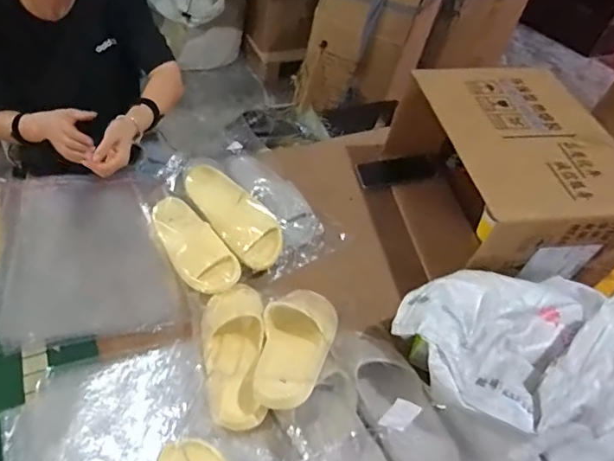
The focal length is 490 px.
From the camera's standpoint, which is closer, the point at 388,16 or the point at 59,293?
the point at 59,293

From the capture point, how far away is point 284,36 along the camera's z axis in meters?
2.186

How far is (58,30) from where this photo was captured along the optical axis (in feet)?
3.033

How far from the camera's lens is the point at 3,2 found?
86.3cm

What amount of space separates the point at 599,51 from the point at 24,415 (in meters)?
2.810

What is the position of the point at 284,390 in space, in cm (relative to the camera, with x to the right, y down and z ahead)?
(-3.5, 22.0, 67.9)

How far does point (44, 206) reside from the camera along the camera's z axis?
0.886 metres

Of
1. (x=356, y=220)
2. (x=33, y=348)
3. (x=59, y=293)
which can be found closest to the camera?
(x=33, y=348)

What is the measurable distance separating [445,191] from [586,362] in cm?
45.4

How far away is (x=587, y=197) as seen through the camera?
2.607ft

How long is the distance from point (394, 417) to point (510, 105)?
0.589 meters

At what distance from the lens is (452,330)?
2.268 ft

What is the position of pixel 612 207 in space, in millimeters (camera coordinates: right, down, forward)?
(429, -35, 781)

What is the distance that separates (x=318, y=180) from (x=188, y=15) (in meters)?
1.328

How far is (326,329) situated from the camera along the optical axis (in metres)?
0.771

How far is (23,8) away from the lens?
0.879 m

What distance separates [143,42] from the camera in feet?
3.135

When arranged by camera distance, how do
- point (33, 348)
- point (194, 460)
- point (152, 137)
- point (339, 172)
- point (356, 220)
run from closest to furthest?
1. point (194, 460)
2. point (33, 348)
3. point (356, 220)
4. point (339, 172)
5. point (152, 137)

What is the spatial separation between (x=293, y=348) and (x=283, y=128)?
2.629 ft

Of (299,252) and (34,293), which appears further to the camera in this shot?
(299,252)

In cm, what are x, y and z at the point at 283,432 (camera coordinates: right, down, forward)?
(-3.7, 28.0, 68.2)

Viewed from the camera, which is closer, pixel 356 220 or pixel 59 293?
pixel 59 293

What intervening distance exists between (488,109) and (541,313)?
1.157 ft
